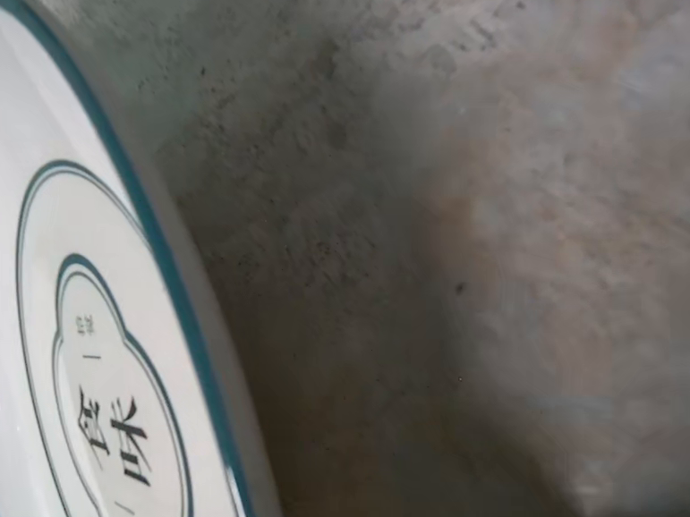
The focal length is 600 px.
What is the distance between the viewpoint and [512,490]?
0.09m

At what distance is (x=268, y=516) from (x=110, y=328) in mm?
86

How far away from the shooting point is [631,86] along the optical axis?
7.8 cm

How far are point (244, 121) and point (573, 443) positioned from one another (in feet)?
0.29

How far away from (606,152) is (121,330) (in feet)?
0.35

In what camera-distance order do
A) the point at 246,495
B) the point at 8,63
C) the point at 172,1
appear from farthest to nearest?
1. the point at 172,1
2. the point at 8,63
3. the point at 246,495

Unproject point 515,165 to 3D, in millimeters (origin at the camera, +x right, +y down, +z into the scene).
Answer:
(23, -12, 88)

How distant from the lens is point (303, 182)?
0.12 m

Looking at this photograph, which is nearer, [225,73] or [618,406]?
[618,406]

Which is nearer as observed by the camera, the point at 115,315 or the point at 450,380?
the point at 450,380

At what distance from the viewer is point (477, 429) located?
3.61 inches

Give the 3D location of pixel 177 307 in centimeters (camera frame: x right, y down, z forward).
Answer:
(-2.1, 0.6, 7.3)

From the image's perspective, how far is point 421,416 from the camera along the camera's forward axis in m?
0.10

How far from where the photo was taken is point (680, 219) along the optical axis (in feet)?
0.24

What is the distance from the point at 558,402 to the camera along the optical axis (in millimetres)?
83

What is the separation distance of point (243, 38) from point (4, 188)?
0.08m

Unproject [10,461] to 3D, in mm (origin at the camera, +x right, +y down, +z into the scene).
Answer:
(-116, 66, 193)

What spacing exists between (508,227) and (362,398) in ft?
0.13

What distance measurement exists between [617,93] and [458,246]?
1.09 inches

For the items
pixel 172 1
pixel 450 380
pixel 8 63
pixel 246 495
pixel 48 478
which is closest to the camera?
pixel 246 495

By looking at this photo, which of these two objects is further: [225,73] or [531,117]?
[225,73]

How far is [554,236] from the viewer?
3.32 inches

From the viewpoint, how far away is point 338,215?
0.367 ft
